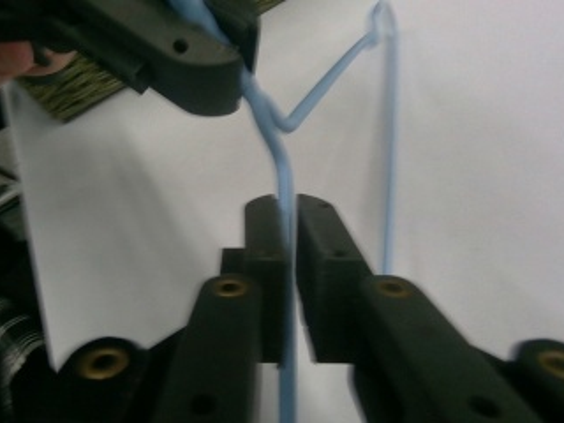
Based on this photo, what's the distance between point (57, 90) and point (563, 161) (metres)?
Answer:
Roughly 0.338 m
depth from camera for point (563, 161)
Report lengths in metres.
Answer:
Roughly 0.215 m
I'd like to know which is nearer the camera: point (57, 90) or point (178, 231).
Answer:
Point (178, 231)
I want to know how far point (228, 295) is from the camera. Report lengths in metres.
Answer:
Roughly 0.068 m
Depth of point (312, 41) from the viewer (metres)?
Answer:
Roughly 0.292 m
